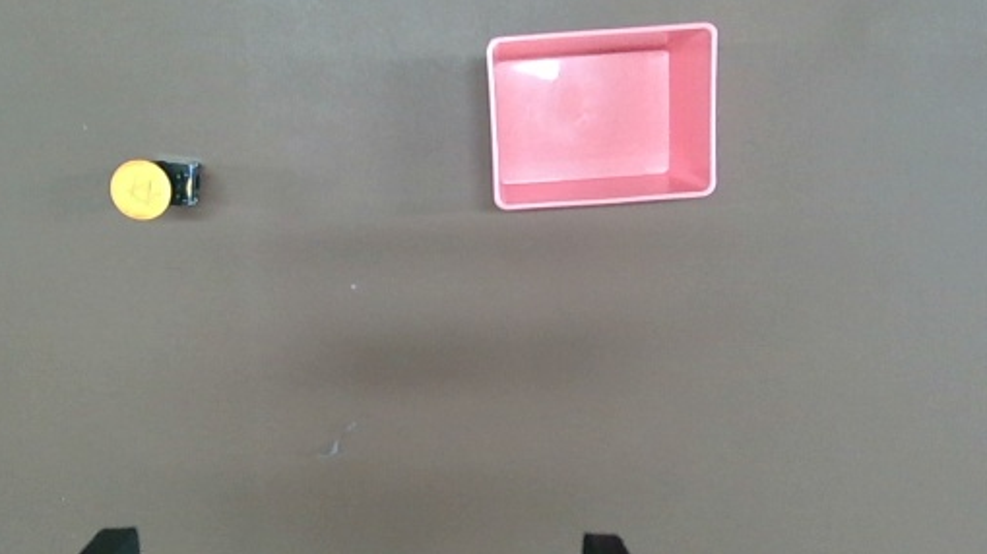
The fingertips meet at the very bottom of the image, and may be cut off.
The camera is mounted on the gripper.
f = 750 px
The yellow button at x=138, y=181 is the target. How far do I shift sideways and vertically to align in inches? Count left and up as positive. 7, 3
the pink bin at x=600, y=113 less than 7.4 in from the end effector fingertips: No.
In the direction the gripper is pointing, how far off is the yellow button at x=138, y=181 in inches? 13
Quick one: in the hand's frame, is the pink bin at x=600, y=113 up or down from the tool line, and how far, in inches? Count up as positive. 5
